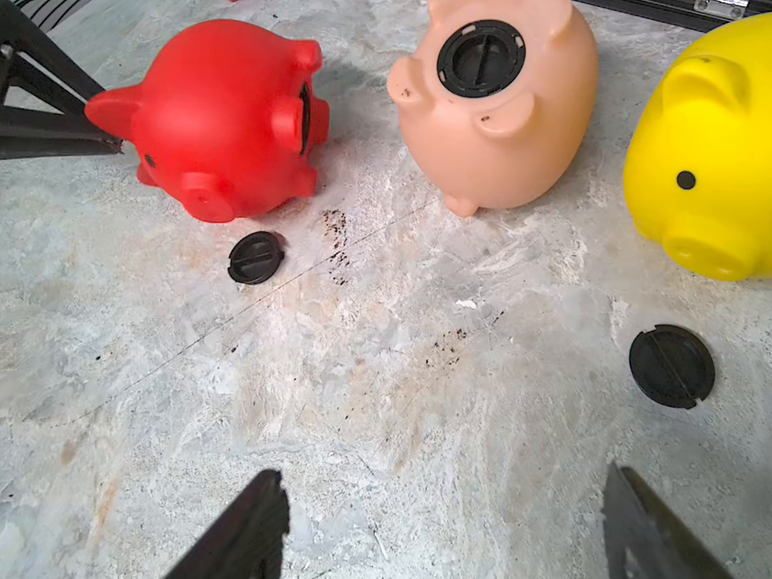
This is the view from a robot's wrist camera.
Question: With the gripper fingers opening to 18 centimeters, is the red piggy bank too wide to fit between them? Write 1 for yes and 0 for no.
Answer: 0

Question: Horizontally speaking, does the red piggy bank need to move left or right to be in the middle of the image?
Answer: Right.

